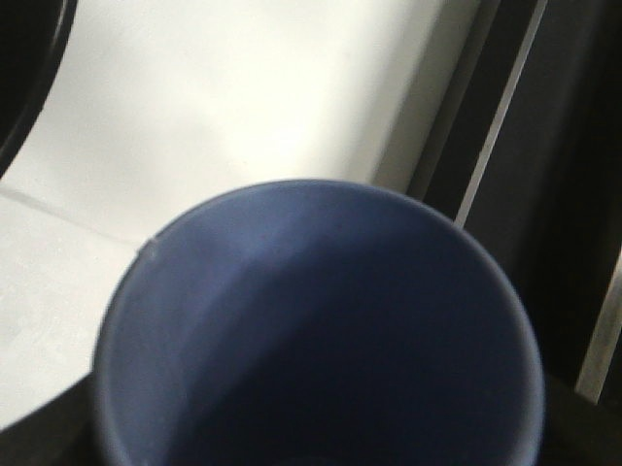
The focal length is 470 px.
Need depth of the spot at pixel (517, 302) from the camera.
0.093 metres, roughly.
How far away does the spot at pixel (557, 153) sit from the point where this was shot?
Depth: 0.339 metres.
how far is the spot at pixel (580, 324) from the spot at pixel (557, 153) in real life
That's roughly 0.119 metres.
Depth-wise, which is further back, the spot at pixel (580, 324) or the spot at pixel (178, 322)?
The spot at pixel (580, 324) lies farther out.
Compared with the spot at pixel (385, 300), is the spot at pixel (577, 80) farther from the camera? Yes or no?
Yes
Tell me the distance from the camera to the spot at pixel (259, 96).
Somewhere near 0.359 metres.
